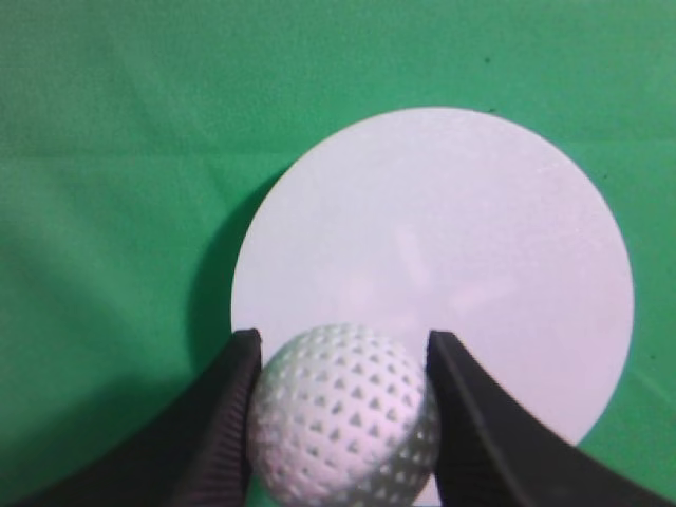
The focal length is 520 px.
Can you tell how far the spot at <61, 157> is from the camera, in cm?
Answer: about 18.3 cm
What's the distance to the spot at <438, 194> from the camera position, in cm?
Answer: about 15.9 cm
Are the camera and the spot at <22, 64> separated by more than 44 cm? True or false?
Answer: false
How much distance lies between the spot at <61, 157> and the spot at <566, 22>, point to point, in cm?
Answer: about 17.2 cm
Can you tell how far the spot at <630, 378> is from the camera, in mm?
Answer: about 161 mm
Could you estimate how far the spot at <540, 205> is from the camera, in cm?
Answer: about 15.7 cm
